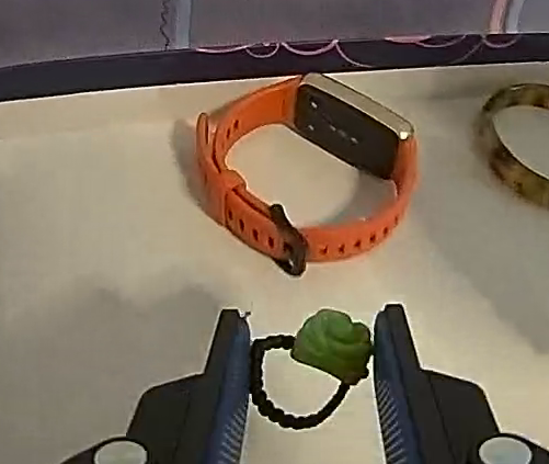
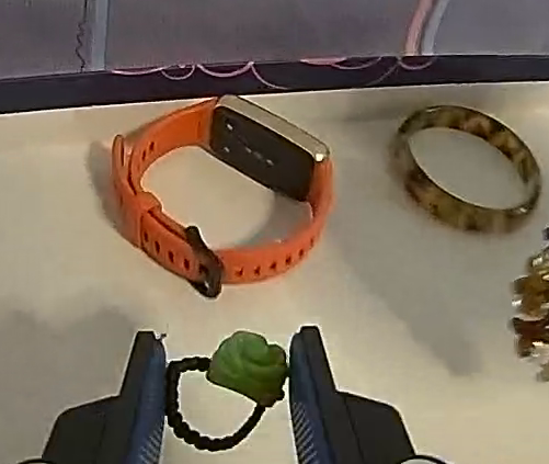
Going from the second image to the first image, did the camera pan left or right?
left
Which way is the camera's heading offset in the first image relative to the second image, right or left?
left
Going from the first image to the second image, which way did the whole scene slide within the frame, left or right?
left
